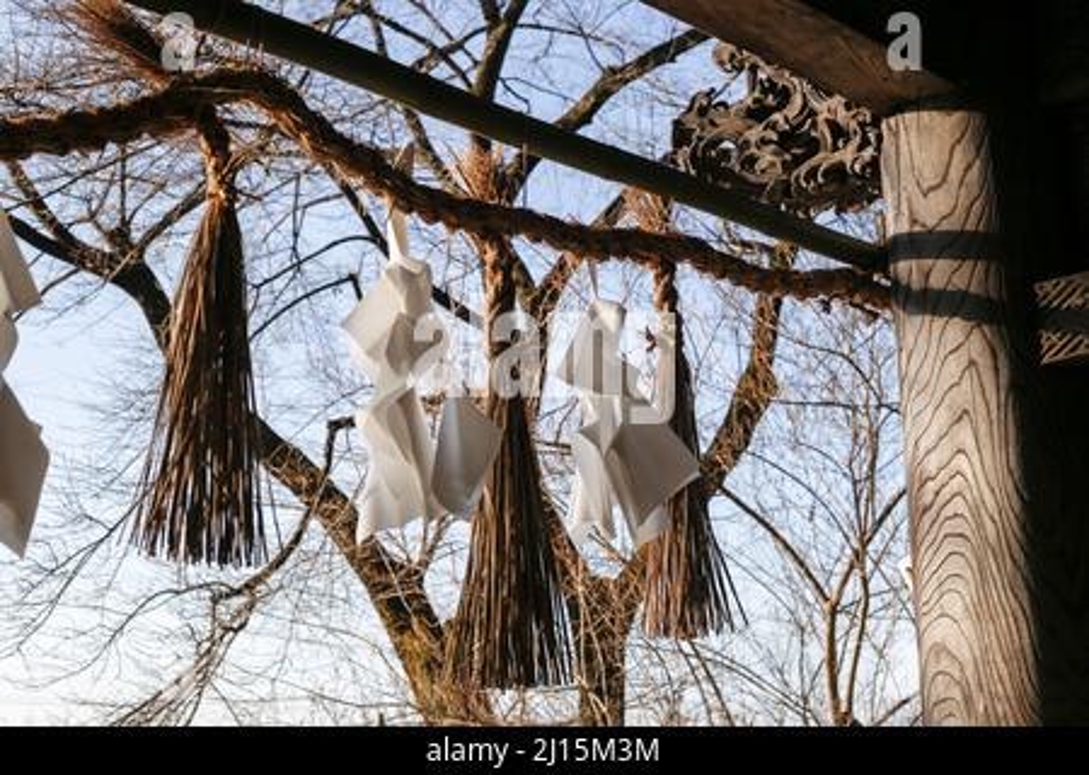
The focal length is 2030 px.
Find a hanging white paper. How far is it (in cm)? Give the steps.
Position in the image: (395, 391)
Edge pixels: (393, 526), (395, 211)
Size in pixels = sqrt((395 - 393)**2 + (526 - 211)**2) = 315 px
True size ~ 38.5 cm
Depth = focal length * true size / size in pixels = 2030 * 38.5 / 315 = 248.1 cm
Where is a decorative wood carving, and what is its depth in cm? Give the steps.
Position in the image: (780, 139)
Edge pixels: (688, 107), (879, 175)
Size in pixels = sqrt((879 - 688)**2 + (175 - 107)**2) = 203 px
True size ~ 31.3 cm
Depth = focal length * true size / size in pixels = 2030 * 31.3 / 203 = 313.0 cm
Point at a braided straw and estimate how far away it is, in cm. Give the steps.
Position in the image: (509, 531)
Edge pixels: (490, 158), (514, 686)
Size in pixels = sqrt((514 - 490)**2 + (686 - 158)**2) = 529 px
True size ~ 68.5 cm
Depth = focal length * true size / size in pixels = 2030 * 68.5 / 529 = 262.9 cm
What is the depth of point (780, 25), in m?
2.559
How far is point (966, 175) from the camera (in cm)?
278.1
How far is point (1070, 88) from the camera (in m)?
2.816
